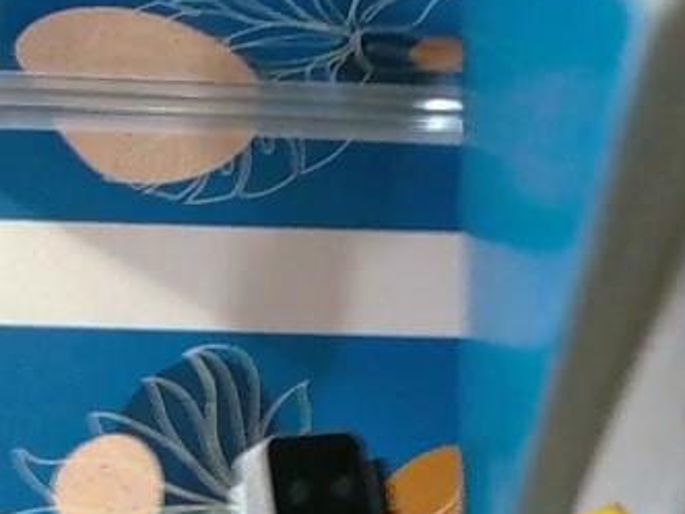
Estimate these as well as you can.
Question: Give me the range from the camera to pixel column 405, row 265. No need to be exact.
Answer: 815 mm

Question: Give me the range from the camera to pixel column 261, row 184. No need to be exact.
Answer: 855 mm

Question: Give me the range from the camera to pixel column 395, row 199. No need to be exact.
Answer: 836 mm

